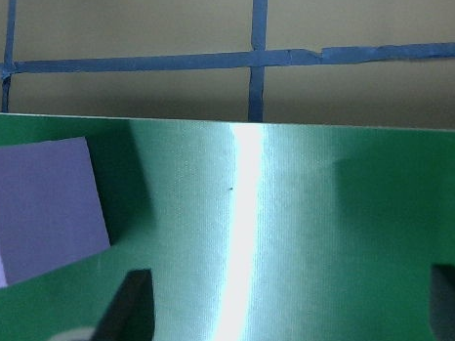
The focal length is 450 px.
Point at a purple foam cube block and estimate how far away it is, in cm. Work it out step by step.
Location: (21, 216)
Edge pixels: (4, 147), (26, 279)
Size in pixels = sqrt((26 - 4)^2 + (279 - 147)^2) = 134 px
Real size: about 6.1 cm
Depth = focal length * real size / size in pixels = 450 * 6.1 / 134 = 20.5 cm
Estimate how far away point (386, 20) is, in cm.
24.8
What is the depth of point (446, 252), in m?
0.166
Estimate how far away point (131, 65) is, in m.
0.331
